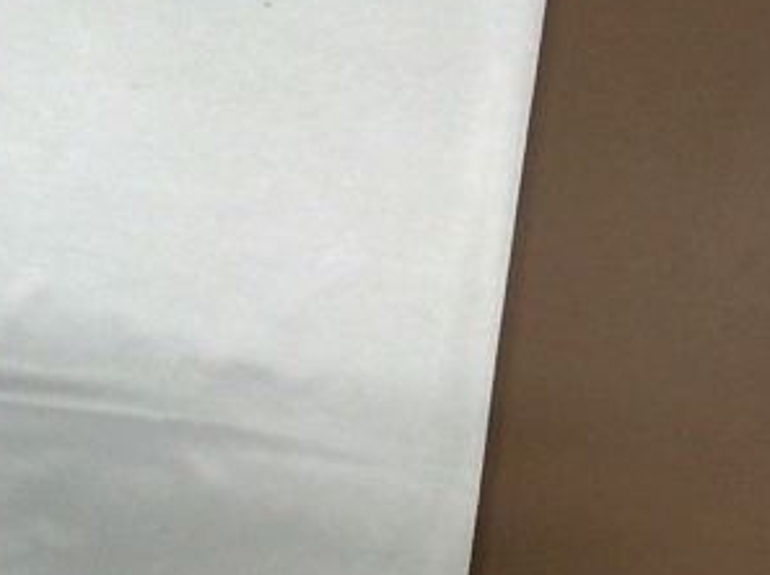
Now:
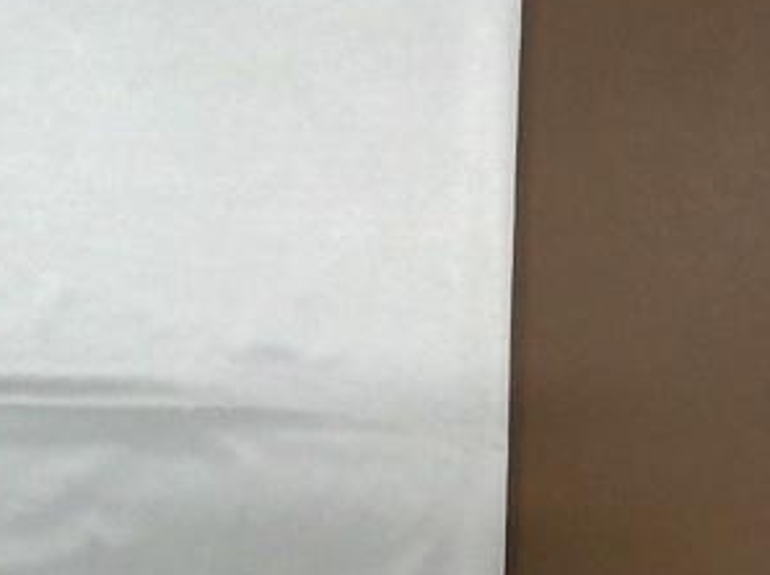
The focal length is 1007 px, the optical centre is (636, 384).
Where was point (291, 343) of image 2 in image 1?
[269, 363]
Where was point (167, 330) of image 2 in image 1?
[142, 337]
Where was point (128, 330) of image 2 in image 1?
[102, 333]
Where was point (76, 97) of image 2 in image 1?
[76, 92]
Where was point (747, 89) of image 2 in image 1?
[755, 157]
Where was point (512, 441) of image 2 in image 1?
[484, 484]
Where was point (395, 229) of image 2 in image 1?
[387, 259]
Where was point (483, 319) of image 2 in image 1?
[467, 359]
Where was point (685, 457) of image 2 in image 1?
[658, 517]
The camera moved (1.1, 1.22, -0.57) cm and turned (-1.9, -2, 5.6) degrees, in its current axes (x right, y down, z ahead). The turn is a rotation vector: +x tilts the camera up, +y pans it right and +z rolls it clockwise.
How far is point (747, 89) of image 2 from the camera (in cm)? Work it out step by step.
Same point in image 1: (755, 157)
Lens distortion: small
Corrected for the turn = (755, 157) rotated by (1.9, 2, -5.6) degrees = (767, 108)
Disparity in x = 767 - 747 = 20 px
Pixels from centre = 767 - 636 = 131 px
Depth = (focal length · move right - pixels from centre · move ahead) / disparity = (1007 · 1.1 - 131 · (-0.57)) / 20 = (1107.7 - (-74.67)) / 20 = 1182.37 / 20 = 59.1 cm
